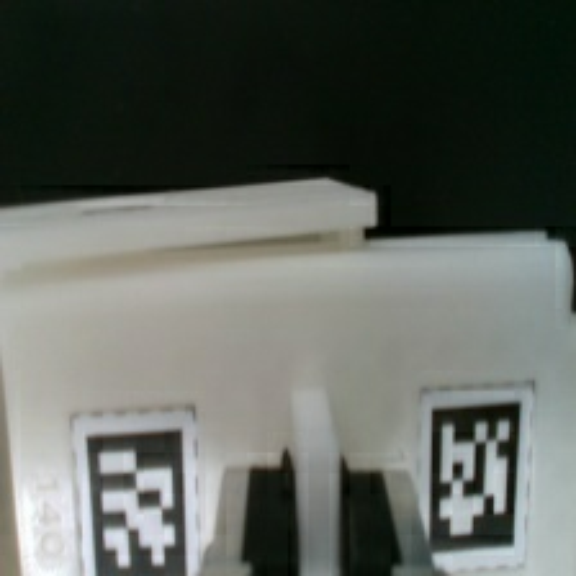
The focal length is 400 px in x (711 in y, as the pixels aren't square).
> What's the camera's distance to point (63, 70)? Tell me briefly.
Around 13.0cm.
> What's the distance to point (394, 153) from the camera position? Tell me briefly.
14.2cm or so.
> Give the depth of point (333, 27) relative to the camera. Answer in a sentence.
It's about 13.6cm away.
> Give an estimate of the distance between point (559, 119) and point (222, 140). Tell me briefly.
Roughly 11.9cm in a straight line.
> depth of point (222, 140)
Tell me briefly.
Around 13.6cm.
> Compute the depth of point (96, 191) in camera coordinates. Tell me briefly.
Depth: 13.4cm.
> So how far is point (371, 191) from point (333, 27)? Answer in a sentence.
That's roughly 3.4cm.
